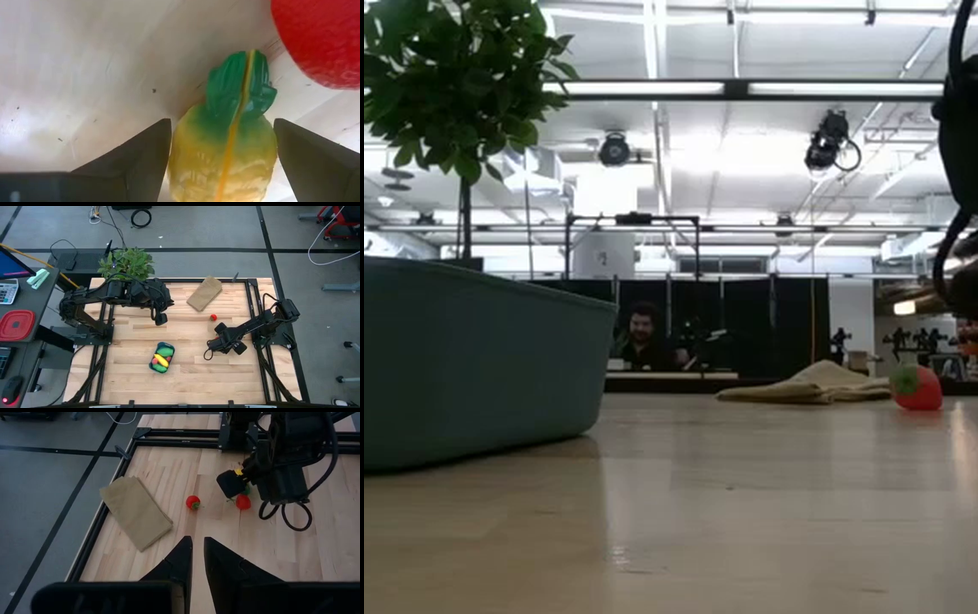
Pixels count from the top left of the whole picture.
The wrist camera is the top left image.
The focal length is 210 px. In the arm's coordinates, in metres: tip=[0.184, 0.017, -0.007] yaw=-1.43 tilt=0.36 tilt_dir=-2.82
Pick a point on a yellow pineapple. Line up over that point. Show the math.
Yellow pineapple: pixel (222, 141)
Going straight down, the gripper lands at: (226, 124)
Error right in the image ≈ -0.004 m
Error up in the image ≈ 0.012 m (measured parallel to the ground, though from here the point appears below the landing spot)
Image right, in the arm's axes = (cos(yaw), sin(yaw)) = (cos(-1.43), sin(-1.43)) = (0.140, -0.990)
Image up, in the arm's axes = (-sin(yaw), cos(yaw)) = (0.990, 0.140)
Move = error right × image right + error up × image up = -0.004 × (0.140, -0.990) + 0.012 × (0.990, 0.140) = (0.011, 0.006) m
Goal = tip + move = (0.184, 0.017) + (0.011, 0.006) = (0.195, 0.023) m
Distance to move = √(0.011² + 0.006²) = 0.013 m
Lined up before the move (within 0.02 m)? 0.013 < 0.02, so yes
